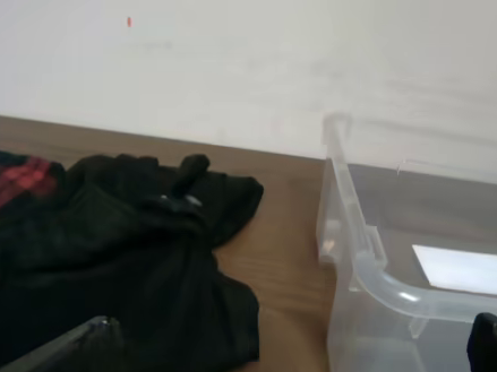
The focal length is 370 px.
1. If the image were cropped to keep only x >= width / 2, would the part of the dark garment near (101, 253) be cut out?
yes
2. When the dark garment near (101, 253) is dragged toward the photo's centre, which side of it trails, left or right?
left
